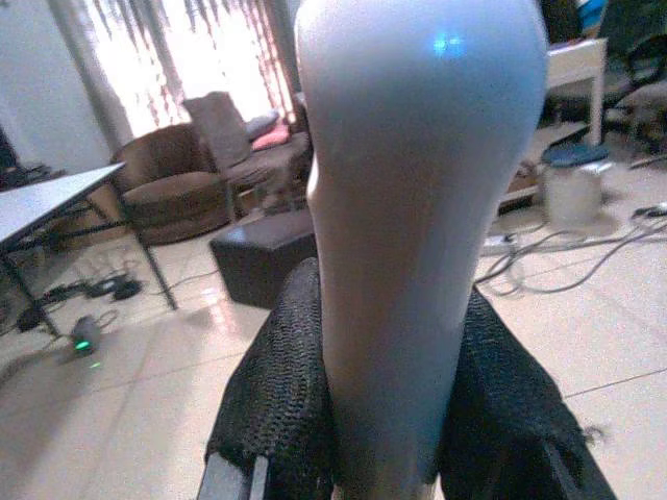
Operator: how far away is the spot at [303, 328] from the camera in this shot
Use meters. Just the number.
Robot: 0.06
Operator: Where along the depth axis is the spot at [412, 401], counting from the camera (meters)? Just the number.
Robot: 0.06
Operator: At what distance from the camera does the spot at [355, 447] appear (meters)? Just the number.
Robot: 0.06
Operator: what depth is the spot at [339, 354] at
Use meters. Just the number.
Robot: 0.06
